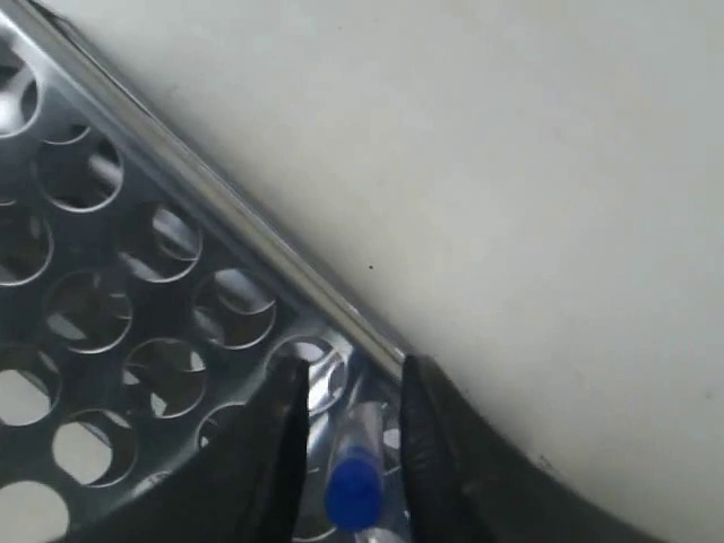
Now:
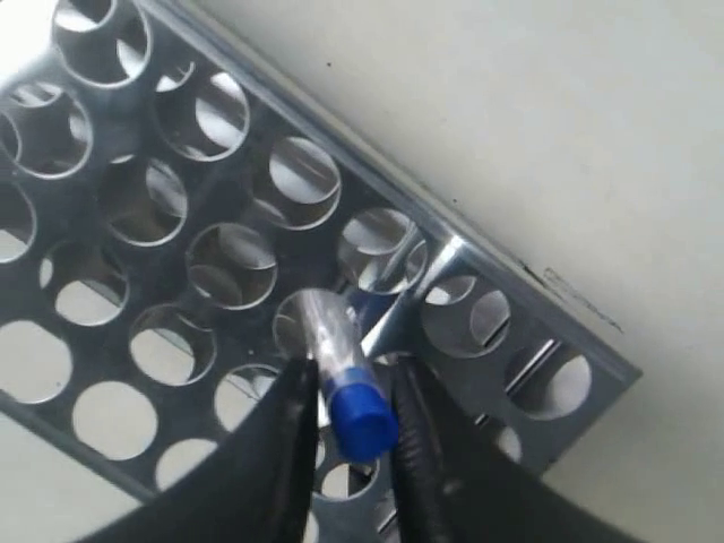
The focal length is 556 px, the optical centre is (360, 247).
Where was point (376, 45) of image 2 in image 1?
[412, 257]
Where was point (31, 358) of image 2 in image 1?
[45, 515]
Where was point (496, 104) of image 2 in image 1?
[508, 314]
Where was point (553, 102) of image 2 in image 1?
[556, 317]
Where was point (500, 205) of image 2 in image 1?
[506, 399]
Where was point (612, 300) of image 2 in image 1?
[596, 490]
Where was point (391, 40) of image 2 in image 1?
[426, 254]
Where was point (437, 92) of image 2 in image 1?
[460, 299]
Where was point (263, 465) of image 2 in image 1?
on the gripper
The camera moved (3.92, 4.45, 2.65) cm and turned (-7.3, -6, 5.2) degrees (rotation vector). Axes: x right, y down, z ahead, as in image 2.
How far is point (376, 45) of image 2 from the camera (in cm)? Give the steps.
Same point in image 1: (412, 257)
Lens distortion: small
With the camera's turn undone = (412, 257) rotated by (7.3, 6, -5.2) degrees = (470, 178)
Disparity in y = 178 - 45 = 133 px
Pixels from centre = 178 - 247 = -69 px
Depth = (focal length * move down - pixels from centre * move ahead) / disparity = (556 * 4.45 - (-69) * 2.65) / 133 = (2474.2 - (-182.85)) / 133 = 2657.05 / 133 = 20.0 cm
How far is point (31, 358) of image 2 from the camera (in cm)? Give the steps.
Same point in image 1: (45, 515)
Lens distortion: small
With the camera's turn undone = (45, 515) rotated by (7.3, 6, -5.2) degrees = (151, 444)
Disparity in x = 151 - 31 = 120 px
Pixels from centre = 151 - 360 = -209 px
Depth = (focal length * move right - pixels from centre * move ahead) / disparity = (556 * 3.92 - (-209) * 2.65) / 120 = (2179.52 - (-553.85)) / 120 = 2733.37 / 120 = 22.8 cm
